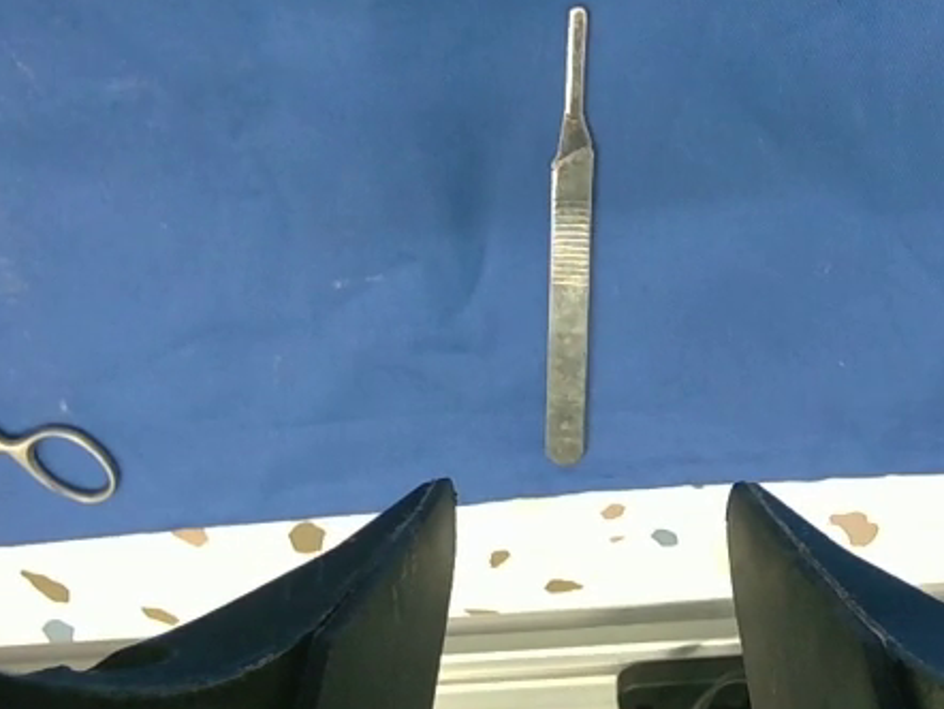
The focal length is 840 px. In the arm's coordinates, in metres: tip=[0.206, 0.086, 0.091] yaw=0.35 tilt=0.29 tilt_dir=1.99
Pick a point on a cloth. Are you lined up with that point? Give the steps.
Cloth: pixel (227, 124)
Going straight down, the gripper lands at: (600, 297)
Gap right in the image ≈ -0.084 m
Gap up in the image ≈ 0.045 m
Image right, in the arm's axes = (cos(yaw), sin(yaw)) = (cos(0.35), sin(0.35)) = (0.939, 0.343)
Image up, in the arm's axes = (-sin(yaw), cos(yaw)) = (-0.343, 0.939)
Move = gap right × image right + gap up × image up = -0.084 × (0.939, 0.343) + 0.045 × (-0.343, 0.939) = (-0.094, 0.013) m
New position = tip + move = (0.206, 0.086) + (-0.094, 0.013) = (0.112, 0.099) m
Distance to move = √((-0.094)² + 0.013²) = 0.095 m
Lined up (within 0.02 m)? 0.095 ≥ 0.02, so no
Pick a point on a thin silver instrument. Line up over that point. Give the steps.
Thin silver instrument: pixel (573, 167)
Going straight down, the gripper lands at: (600, 297)
Gap right in the image ≈ -0.006 m
Gap up in the image ≈ 0.034 m
Image right, in the arm's axes = (cos(yaw), sin(yaw)) = (cos(0.35), sin(0.35)) = (0.939, 0.343)
Image up, in the arm's axes = (-sin(yaw), cos(yaw)) = (-0.343, 0.939)
Move = gap right × image right + gap up × image up = -0.006 × (0.939, 0.343) + 0.034 × (-0.343, 0.939) = (-0.017, 0.030) m
New position = tip + move = (0.206, 0.086) + (-0.017, 0.030) = (0.189, 0.116) m
Distance to move = √((-0.017)² + 0.030²) = 0.034 m
Lined up already (within 0.02 m)? 0.034 ≥ 0.02, so no
